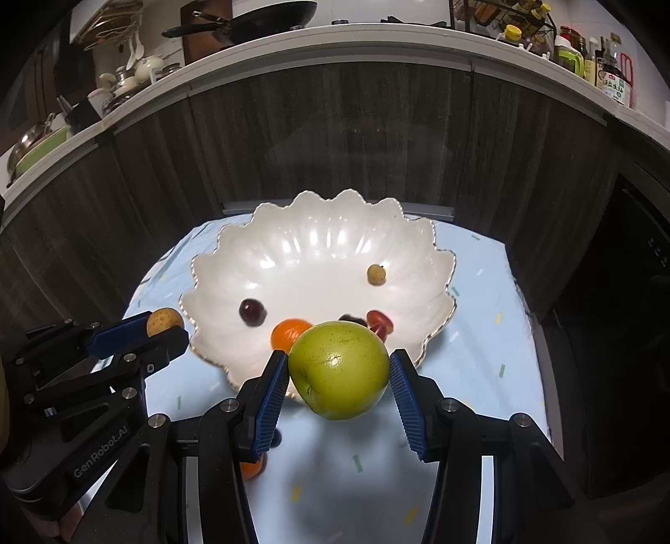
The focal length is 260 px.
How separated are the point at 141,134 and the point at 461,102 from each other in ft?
2.558

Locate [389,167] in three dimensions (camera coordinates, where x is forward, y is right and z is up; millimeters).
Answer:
(485, 103, 249)

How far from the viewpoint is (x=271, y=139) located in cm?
47.3

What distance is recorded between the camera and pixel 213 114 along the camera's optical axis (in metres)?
0.430

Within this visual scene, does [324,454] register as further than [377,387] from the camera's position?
Yes

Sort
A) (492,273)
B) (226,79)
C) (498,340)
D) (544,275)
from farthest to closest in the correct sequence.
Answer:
(544,275) > (226,79) > (492,273) > (498,340)

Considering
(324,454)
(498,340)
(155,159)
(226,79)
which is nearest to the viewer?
(324,454)

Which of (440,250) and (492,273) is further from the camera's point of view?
(492,273)

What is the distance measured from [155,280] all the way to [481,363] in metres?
0.466

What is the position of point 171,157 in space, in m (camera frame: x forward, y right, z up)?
(0.516, -0.444, 0.347)

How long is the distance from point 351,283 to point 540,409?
26.2cm

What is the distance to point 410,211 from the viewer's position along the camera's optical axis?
1.772ft

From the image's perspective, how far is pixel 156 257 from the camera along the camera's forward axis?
80.9 centimetres

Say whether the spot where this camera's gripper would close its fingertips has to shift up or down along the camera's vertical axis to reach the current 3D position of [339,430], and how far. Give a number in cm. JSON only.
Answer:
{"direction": "down", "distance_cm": 8.7}

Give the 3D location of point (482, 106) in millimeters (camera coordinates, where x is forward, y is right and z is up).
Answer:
(336, 267, 339)

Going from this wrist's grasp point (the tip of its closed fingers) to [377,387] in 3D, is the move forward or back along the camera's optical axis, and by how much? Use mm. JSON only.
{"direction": "back", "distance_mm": 25}

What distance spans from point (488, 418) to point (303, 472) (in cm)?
17.4

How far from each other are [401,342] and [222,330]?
184mm

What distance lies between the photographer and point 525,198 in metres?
0.449

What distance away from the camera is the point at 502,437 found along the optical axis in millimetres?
60

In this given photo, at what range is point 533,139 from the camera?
1.131 ft

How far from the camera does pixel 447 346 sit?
0.246 meters

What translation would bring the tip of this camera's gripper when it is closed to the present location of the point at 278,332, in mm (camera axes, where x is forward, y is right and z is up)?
(95, -55, -3)

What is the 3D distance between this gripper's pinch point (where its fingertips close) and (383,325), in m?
0.124

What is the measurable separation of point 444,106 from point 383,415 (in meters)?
0.499

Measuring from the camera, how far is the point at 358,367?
10.1 cm

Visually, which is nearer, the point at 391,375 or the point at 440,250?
the point at 391,375
